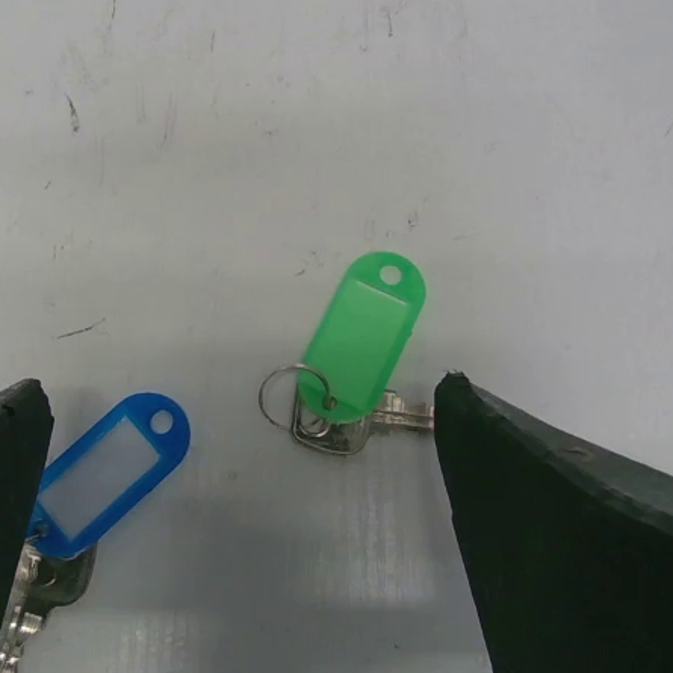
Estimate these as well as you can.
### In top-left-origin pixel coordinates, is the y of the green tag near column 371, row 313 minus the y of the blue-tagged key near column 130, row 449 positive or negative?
negative

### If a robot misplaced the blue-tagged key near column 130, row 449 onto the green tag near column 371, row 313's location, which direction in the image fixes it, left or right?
left

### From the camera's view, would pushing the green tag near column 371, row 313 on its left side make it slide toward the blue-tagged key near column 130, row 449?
no

